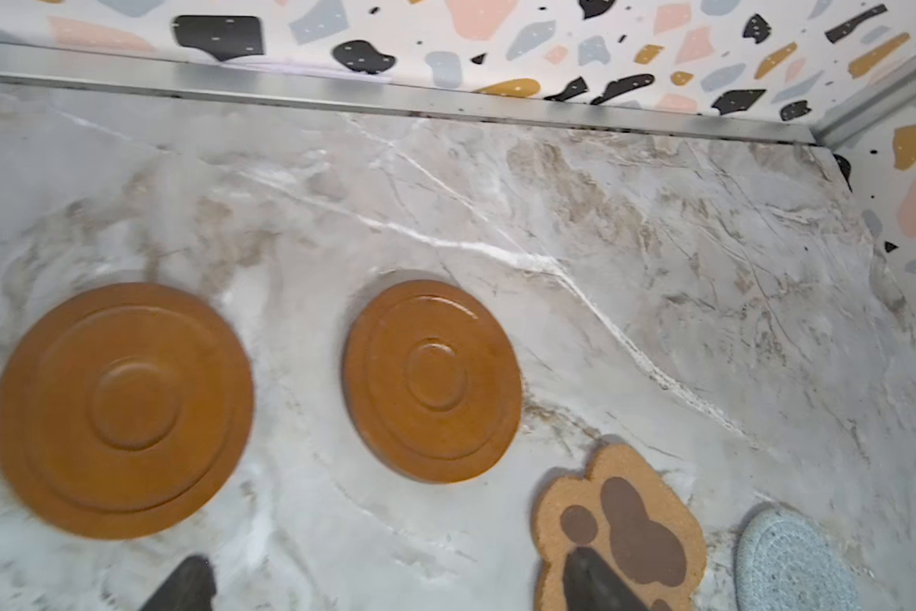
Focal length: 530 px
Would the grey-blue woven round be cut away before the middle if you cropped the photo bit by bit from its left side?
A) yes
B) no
B) no
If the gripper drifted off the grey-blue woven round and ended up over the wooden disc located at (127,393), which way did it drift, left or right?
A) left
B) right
A) left
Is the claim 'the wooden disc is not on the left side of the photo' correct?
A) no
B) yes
A) no
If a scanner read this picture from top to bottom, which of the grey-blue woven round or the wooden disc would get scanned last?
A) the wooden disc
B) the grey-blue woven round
B) the grey-blue woven round
